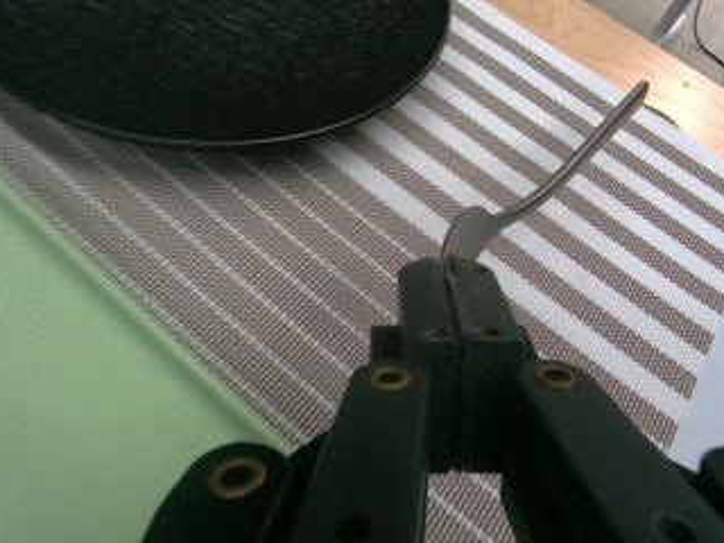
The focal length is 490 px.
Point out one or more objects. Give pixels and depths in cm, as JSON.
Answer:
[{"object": "metal spoon", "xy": [559, 175], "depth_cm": 20.9}]

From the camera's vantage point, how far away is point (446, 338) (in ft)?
0.277

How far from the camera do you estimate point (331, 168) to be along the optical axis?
20.1 centimetres

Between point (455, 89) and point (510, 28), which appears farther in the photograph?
point (510, 28)

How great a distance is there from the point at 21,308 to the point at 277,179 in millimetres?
93

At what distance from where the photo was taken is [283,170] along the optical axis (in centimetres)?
19.8

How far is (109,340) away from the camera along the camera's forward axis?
15.5 cm

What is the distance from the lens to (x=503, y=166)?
8.40 inches

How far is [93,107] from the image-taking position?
180 mm

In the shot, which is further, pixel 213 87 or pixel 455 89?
pixel 455 89

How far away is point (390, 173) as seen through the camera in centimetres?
20.3

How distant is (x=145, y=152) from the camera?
0.193m

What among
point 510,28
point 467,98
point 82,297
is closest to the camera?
point 82,297

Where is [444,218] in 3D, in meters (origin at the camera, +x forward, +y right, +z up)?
(0.197, 0.034, 0.021)

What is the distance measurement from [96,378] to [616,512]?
0.477 ft

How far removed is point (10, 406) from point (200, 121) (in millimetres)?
108

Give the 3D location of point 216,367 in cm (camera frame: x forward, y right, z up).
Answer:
(15.9, -4.6, -3.0)

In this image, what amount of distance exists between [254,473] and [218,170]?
153 millimetres
